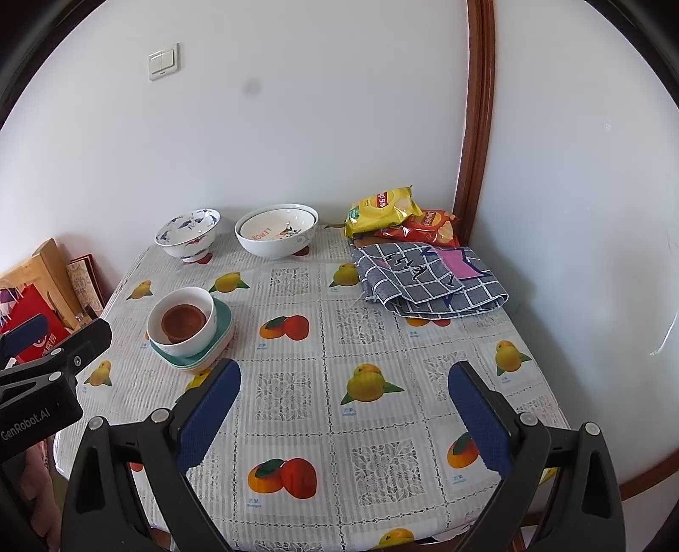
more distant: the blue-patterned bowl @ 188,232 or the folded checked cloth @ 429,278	the blue-patterned bowl
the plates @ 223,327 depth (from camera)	14.5 inches
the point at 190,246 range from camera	20.2 inches
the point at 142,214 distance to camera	23.3 inches
